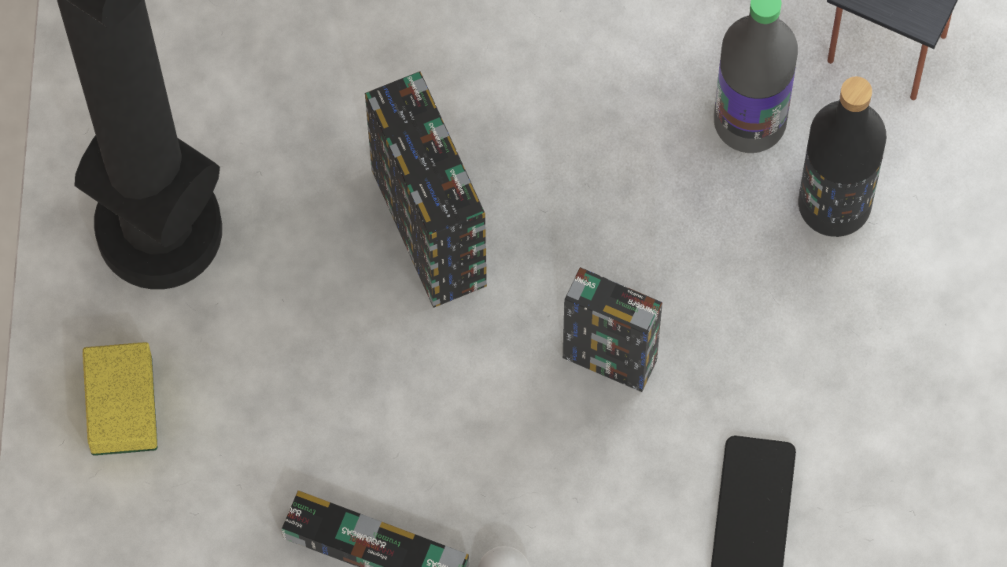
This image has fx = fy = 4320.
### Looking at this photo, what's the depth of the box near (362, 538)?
4.28 m

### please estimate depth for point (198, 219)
4.40 m

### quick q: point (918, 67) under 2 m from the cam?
nope

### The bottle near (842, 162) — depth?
4.24 m

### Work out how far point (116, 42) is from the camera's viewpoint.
3.86 m

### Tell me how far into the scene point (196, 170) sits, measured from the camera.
4.24 m

